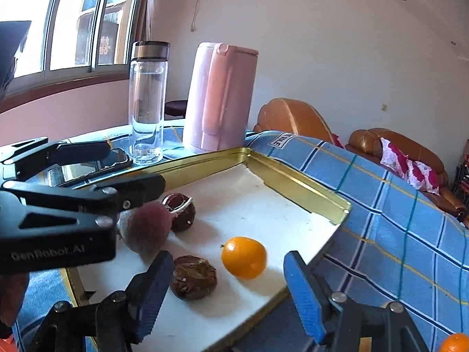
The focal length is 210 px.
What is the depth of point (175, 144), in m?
0.45
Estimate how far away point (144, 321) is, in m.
0.07
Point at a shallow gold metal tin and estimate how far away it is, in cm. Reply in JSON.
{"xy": [293, 184], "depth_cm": 29.6}
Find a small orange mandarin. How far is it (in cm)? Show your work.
Location: (242, 255)
Edges: (222, 250), (266, 265)
Apparent span = √((266 - 222)² + (265 - 250)²) = 46 px
True span ≈ 3.9 cm
Distance = focal length × true span / apparent span = 210 × 3.9 / 46 = 17.8 cm
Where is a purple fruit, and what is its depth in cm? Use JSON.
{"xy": [145, 227], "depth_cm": 16.0}
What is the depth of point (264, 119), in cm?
169.9
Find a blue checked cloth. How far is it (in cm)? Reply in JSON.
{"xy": [396, 247], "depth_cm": 24.3}
